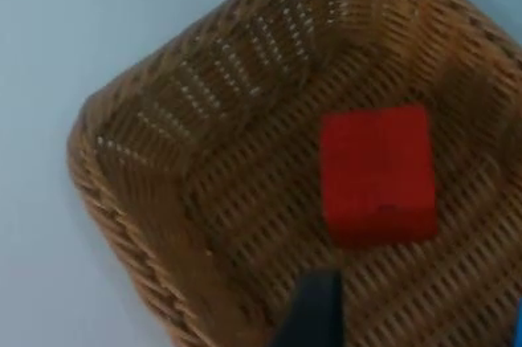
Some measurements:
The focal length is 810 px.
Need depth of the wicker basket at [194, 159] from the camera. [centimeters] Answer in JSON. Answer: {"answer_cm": 42.0}
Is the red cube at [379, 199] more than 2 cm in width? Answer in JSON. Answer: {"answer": true}
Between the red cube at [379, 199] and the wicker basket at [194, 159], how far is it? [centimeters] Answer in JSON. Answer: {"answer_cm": 11.8}
